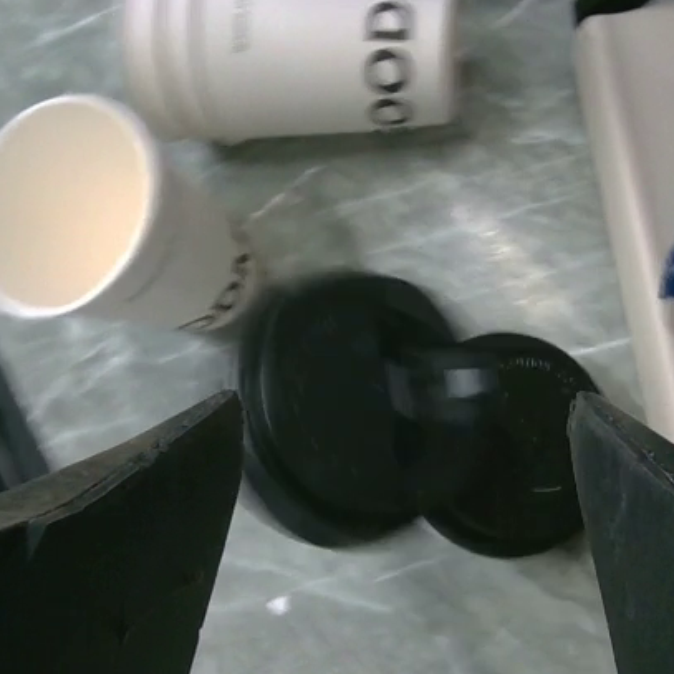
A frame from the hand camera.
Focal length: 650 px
- the lid at (519, 512) L/R of the fingertips: right
- the cup at (77, 222) left-right relation to gripper: left
- fingertip approach distance the lid at (519, 512) (meters): 0.026
- end effector approach offset of the cup at (77, 222) (meters): 0.110
